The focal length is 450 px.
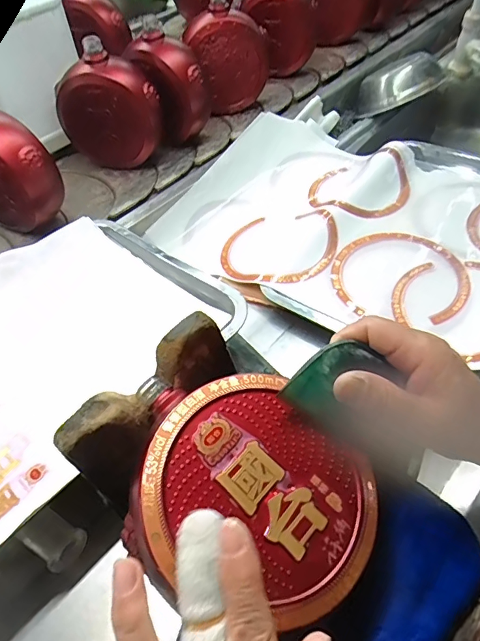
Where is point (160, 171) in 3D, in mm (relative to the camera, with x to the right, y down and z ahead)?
(-113, -211, 637)

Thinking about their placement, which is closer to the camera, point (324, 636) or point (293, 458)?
point (324, 636)

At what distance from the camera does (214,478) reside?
24.1 cm

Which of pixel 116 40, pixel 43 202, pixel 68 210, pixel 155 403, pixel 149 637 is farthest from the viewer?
pixel 116 40

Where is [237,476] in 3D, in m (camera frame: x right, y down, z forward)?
(-0.001, 0.084, 0.244)

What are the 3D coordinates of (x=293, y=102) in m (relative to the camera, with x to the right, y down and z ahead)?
(0.090, -0.365, 0.754)

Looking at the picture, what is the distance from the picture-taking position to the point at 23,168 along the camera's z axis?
0.492 metres

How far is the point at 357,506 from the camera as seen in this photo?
0.249 metres

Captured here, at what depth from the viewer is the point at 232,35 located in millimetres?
664

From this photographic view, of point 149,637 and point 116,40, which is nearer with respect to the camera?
point 149,637

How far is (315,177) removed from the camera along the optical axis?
25.61 inches

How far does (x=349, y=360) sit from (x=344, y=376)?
0.014 meters

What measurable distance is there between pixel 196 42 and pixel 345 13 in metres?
0.401

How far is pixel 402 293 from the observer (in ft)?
1.522

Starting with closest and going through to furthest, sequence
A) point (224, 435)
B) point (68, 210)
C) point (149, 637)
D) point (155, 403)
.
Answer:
point (149, 637)
point (224, 435)
point (155, 403)
point (68, 210)

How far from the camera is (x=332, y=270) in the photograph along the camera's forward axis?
0.495 meters

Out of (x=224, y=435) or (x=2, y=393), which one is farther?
(x=2, y=393)

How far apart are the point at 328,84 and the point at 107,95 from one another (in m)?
0.418

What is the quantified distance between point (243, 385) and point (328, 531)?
0.091 m

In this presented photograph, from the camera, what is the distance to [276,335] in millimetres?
472

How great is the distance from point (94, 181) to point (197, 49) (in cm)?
25.7

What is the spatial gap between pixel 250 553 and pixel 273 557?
0.037 meters

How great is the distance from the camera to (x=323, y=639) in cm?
19.3
